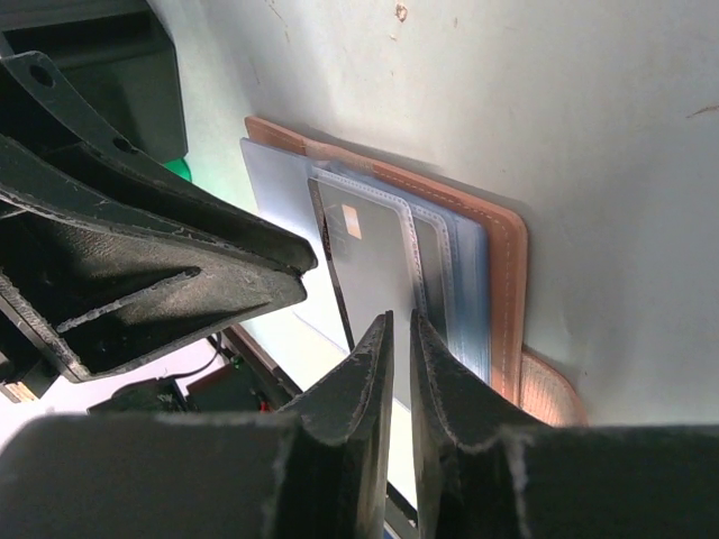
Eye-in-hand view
### When you look at this photo, can you tell me which of the two, the spot at pixel (x=306, y=508) or the spot at pixel (x=354, y=331), is positioned farther away from the camera that took it? Reply in plain English.
The spot at pixel (x=354, y=331) is the farther one.

### Checking: how far is the spot at pixel (x=487, y=376) from my camera right now? Reply in plain English.
The camera is 140 mm from the spot at pixel (x=487, y=376).

### the depth at the spot at pixel (x=182, y=341)? Reply in plain English.
Depth: 179 mm.

### Given the spot at pixel (x=231, y=307) and the spot at pixel (x=65, y=29), return the one farther from the camera. Reply in plain English.
the spot at pixel (x=65, y=29)

### How far are the spot at pixel (x=306, y=508) and the spot at pixel (x=231, y=307) from each other? Reply in plain English.
Roughly 147 mm.

